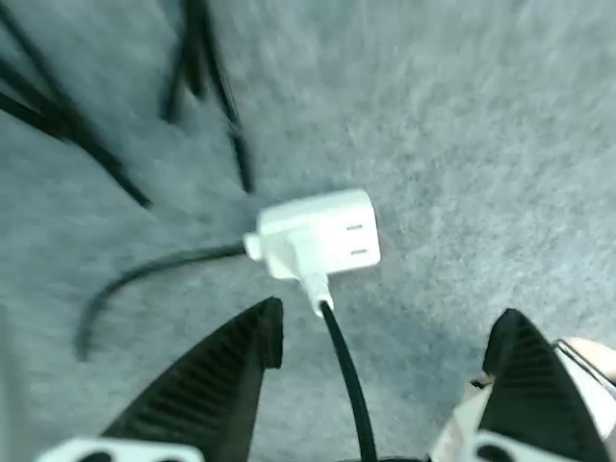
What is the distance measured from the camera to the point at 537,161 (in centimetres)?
19.0

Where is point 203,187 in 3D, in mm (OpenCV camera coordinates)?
(-50, -19, 187)

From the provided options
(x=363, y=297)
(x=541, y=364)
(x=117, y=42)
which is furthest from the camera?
(x=363, y=297)

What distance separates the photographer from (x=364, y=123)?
0.581 feet

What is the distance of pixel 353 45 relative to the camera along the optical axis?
0.530 feet

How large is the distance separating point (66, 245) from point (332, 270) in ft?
0.396

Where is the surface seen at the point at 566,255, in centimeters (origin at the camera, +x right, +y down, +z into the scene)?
(12.2, 1.1, 21.4)

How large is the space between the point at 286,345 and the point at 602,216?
16.8 centimetres

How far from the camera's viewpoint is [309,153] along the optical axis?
0.182m

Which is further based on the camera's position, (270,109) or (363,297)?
(363,297)

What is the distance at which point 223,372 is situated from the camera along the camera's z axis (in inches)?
3.80

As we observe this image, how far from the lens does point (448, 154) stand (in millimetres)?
186

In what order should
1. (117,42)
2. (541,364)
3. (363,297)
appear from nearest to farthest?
(541,364) < (117,42) < (363,297)

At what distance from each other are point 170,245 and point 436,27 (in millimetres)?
144

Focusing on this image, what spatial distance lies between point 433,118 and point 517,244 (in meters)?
0.078

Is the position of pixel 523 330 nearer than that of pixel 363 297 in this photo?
Yes

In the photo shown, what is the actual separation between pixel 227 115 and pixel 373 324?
0.129m

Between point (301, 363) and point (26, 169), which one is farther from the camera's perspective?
point (301, 363)

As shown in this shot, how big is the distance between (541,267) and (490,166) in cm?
6.4

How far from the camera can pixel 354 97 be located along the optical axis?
171 mm

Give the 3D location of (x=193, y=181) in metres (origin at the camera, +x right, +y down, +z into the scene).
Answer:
(-0.053, -0.022, 0.185)

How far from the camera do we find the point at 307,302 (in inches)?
8.69

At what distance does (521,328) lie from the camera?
0.358 feet
